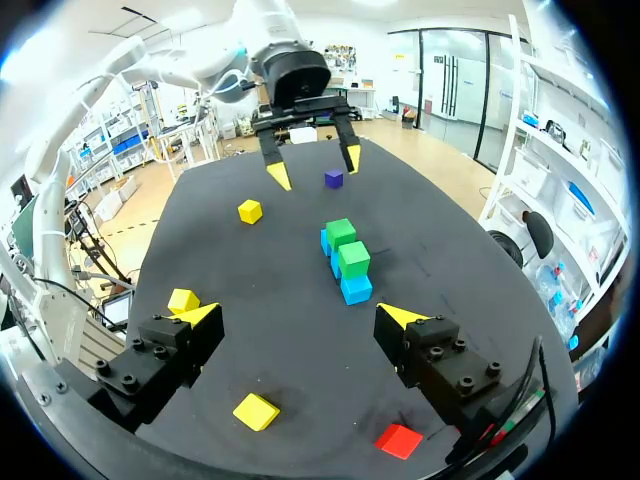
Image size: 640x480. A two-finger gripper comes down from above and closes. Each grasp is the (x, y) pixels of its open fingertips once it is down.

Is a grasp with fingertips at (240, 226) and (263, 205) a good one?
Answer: Yes

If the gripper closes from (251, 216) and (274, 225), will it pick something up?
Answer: No

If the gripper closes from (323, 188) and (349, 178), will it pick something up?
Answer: Yes

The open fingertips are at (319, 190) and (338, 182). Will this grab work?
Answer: No

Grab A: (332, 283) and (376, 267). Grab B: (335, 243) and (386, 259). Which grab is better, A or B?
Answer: A

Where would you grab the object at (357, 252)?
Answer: [[333, 279], [373, 269]]

